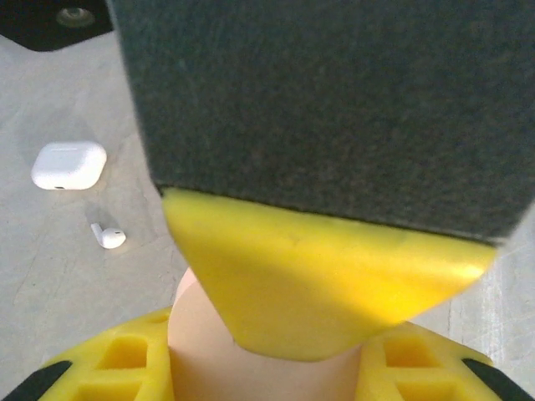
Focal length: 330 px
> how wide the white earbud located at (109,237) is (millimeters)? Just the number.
15
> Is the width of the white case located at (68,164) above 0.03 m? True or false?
True
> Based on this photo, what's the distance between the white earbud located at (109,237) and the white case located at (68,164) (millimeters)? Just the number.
77
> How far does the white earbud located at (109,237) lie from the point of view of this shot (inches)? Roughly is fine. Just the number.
9
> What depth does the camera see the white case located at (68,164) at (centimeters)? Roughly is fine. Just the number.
26
